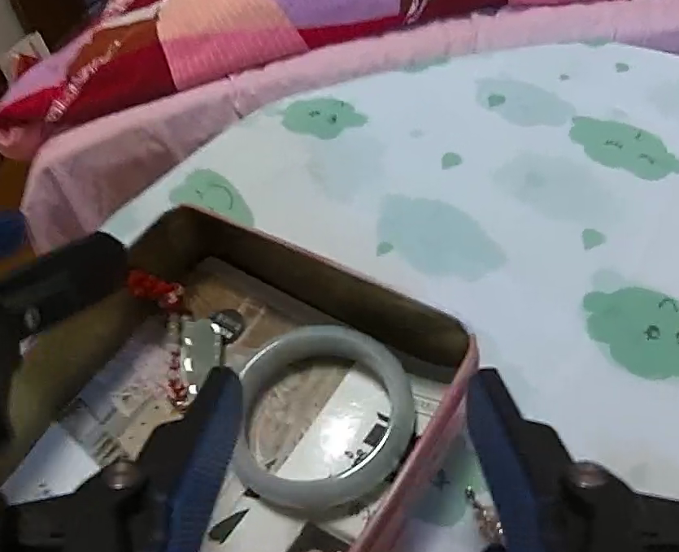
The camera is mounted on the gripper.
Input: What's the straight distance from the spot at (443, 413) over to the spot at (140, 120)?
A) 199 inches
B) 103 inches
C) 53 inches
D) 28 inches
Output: D
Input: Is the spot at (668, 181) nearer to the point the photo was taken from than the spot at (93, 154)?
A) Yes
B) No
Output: A
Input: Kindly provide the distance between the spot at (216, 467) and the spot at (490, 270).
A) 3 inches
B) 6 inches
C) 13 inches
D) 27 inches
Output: B
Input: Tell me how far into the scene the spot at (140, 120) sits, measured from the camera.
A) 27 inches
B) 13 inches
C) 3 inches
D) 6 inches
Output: A
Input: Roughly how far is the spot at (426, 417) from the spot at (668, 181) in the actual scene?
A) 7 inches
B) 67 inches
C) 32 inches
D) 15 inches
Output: A
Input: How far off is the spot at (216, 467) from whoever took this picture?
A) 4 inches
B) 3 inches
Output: A
